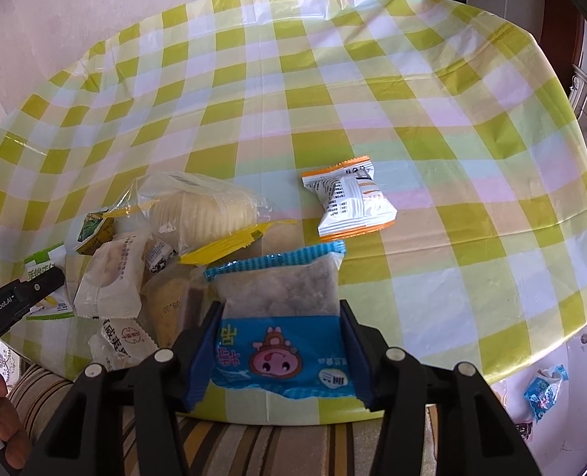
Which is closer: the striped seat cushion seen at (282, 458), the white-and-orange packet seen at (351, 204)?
striped seat cushion
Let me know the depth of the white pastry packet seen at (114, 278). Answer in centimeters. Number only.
13.7
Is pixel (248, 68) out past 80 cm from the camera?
no
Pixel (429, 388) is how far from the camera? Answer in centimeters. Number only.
6.2
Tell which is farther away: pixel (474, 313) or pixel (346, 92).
pixel (346, 92)
